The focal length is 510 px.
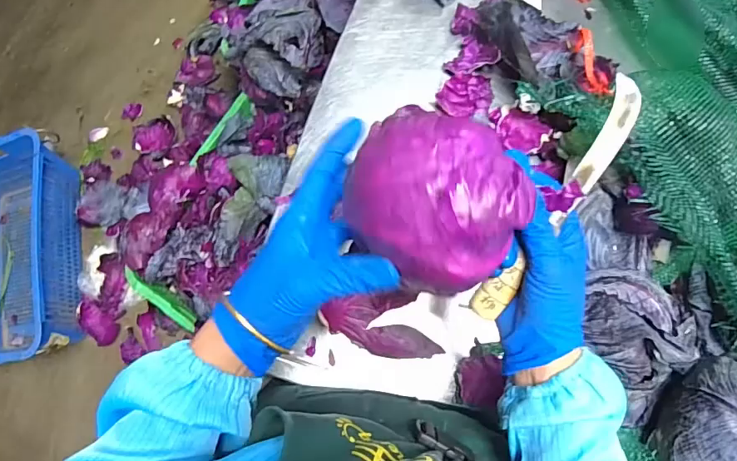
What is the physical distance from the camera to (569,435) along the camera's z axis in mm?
310

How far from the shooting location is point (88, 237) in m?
1.383

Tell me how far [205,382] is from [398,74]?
0.441 meters

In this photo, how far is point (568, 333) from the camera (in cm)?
32.0

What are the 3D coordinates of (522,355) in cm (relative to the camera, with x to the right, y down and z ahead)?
(10.7, 8.4, 33.4)

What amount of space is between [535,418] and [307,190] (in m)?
0.217

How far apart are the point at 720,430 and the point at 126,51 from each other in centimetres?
172.9

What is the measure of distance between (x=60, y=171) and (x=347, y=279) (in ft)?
4.229

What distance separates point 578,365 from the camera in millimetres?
321

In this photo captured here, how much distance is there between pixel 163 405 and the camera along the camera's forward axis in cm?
29.1

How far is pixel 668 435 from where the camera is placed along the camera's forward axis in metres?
0.452

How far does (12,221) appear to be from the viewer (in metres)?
1.366

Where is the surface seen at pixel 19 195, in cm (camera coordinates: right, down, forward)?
(-113.6, -17.2, 139.7)

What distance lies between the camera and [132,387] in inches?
11.68

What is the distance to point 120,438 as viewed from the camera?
30.7cm

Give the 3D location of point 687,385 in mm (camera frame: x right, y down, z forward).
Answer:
(359, 157, 471)

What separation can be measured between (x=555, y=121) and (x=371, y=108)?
0.218 metres
